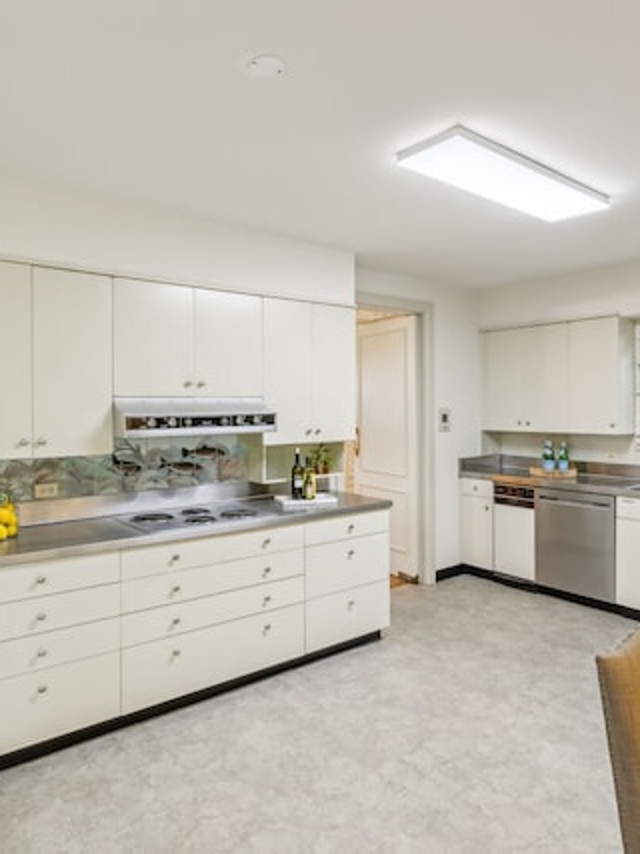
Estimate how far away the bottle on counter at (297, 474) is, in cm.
391.4
